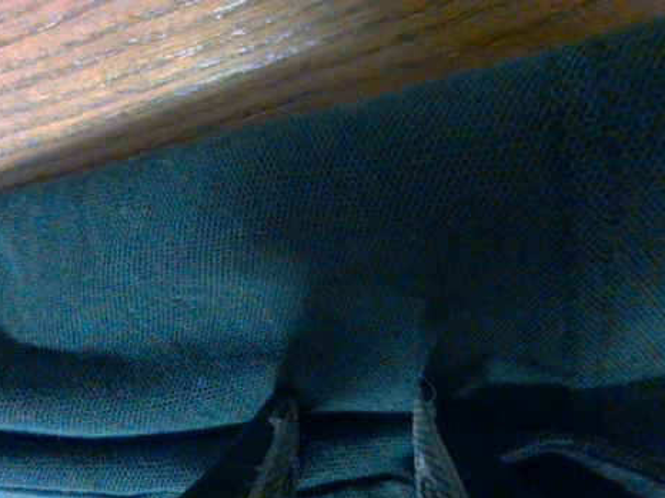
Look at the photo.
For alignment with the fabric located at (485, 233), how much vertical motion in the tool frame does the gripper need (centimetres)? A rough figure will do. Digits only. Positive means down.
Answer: -4
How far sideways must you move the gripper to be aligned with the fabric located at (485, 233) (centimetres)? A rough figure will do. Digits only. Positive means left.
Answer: -2
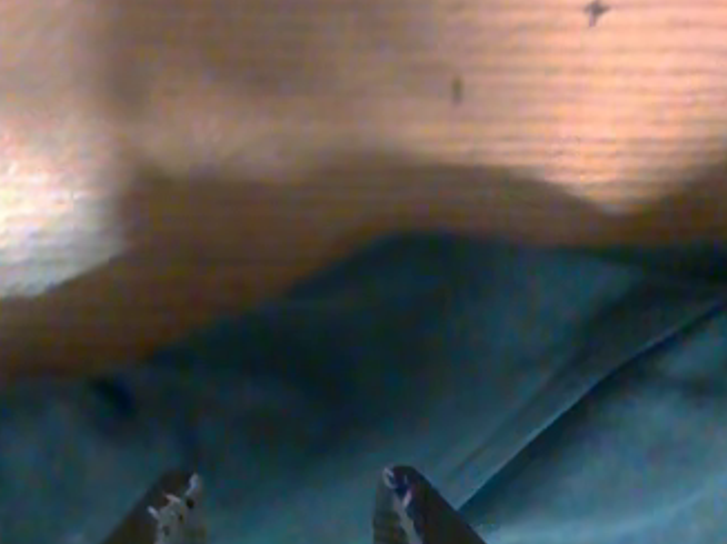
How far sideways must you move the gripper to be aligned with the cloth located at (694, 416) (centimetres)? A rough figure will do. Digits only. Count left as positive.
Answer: -9
